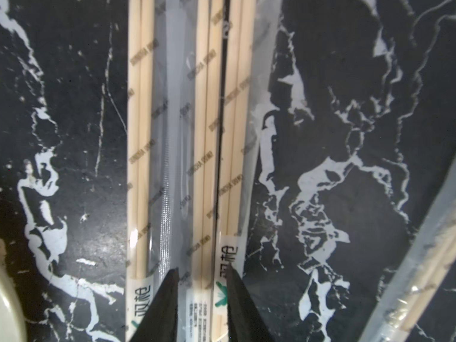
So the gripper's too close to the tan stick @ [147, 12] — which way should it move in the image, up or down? down
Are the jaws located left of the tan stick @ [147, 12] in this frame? no
